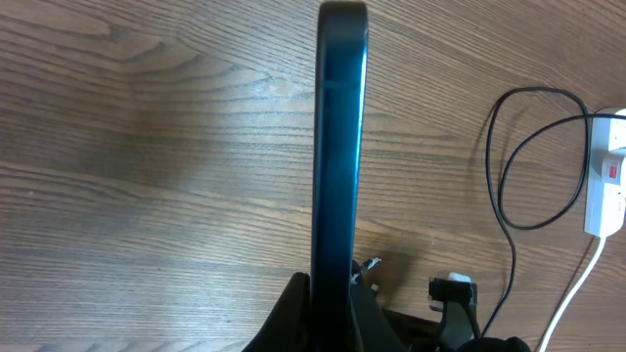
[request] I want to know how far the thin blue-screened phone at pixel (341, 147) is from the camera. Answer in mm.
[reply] The depth is 66 mm.
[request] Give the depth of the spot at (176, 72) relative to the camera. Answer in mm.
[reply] About 270 mm from the camera.
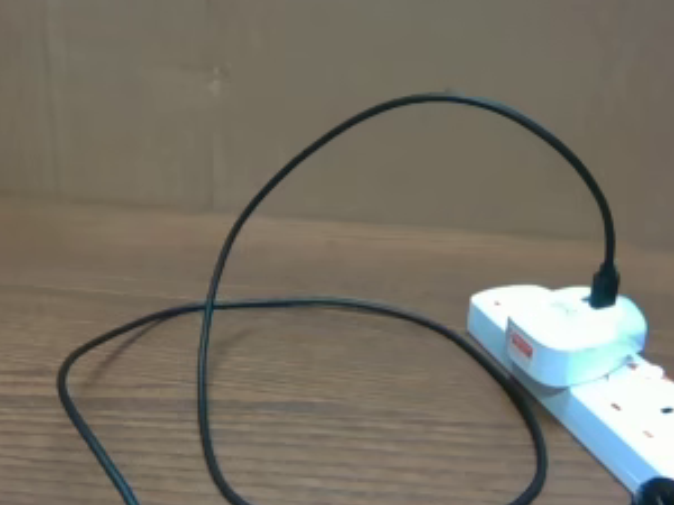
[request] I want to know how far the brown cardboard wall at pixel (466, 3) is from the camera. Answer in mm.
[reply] The depth is 561 mm.
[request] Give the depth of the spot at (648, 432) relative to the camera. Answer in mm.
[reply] About 364 mm from the camera.
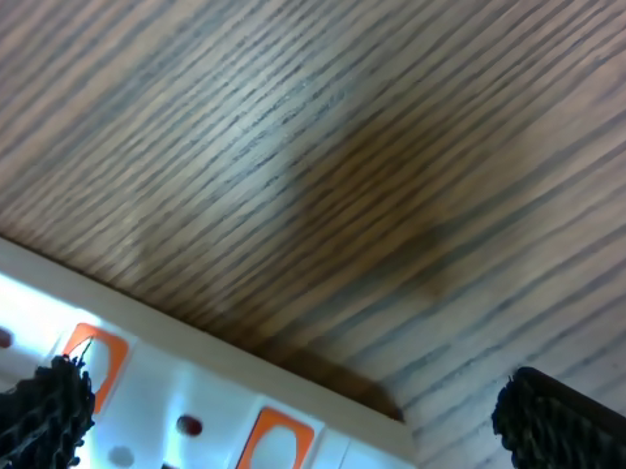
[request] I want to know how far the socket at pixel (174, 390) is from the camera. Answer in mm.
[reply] The depth is 109 mm.
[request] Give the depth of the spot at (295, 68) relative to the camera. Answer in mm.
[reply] About 113 mm from the camera.
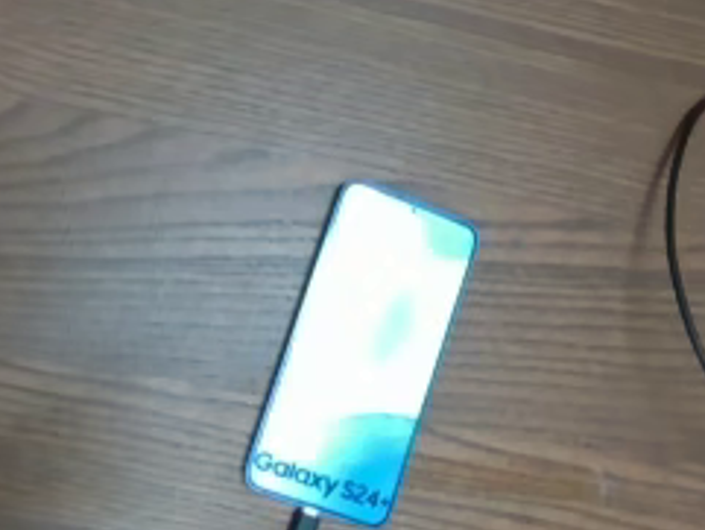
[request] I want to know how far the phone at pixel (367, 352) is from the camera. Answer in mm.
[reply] The depth is 467 mm.
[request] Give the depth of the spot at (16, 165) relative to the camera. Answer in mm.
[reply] About 431 mm from the camera.
